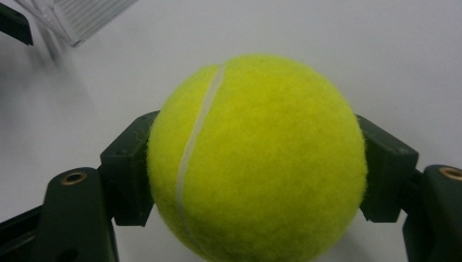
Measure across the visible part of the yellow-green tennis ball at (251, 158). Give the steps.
Real size ≈ 6.3 cm
Endpoints: (148, 158), (364, 158)
Size in the image = 364 - 148 = 216 px
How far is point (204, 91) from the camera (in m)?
0.07
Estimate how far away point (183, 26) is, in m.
0.21
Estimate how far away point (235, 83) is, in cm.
6.4
